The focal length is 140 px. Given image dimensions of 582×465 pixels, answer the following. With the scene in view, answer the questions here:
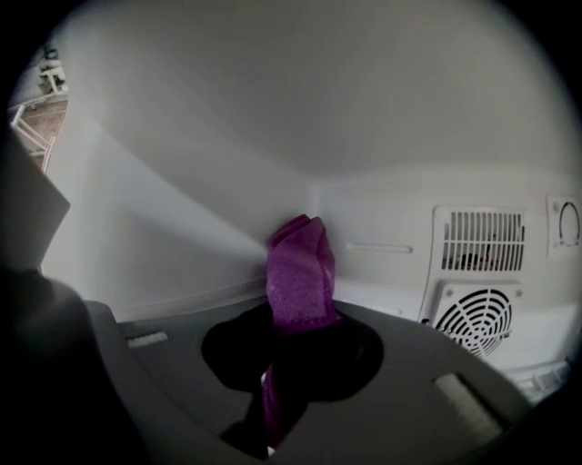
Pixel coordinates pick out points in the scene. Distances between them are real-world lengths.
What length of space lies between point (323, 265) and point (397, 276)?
0.223ft

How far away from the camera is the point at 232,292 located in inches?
3.49

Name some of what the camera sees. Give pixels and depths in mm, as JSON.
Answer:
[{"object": "purple cloth", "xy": [300, 263], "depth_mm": 92}]

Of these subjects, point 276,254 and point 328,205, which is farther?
point 328,205

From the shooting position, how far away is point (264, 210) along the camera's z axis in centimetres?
10.5

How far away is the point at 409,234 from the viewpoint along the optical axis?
3.53 inches

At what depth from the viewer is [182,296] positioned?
6.4 cm

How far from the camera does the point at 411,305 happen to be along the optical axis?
86 mm

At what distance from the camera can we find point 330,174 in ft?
0.41

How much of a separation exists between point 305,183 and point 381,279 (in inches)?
4.49

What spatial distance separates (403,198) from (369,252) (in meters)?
0.05

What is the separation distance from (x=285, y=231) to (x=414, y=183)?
0.378 ft

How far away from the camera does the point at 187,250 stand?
0.07 metres

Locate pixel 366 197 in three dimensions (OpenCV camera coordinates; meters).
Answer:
(0.063, -0.028, 0.111)

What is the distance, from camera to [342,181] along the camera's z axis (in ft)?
0.41

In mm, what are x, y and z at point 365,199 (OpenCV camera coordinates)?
(62, -27, 112)
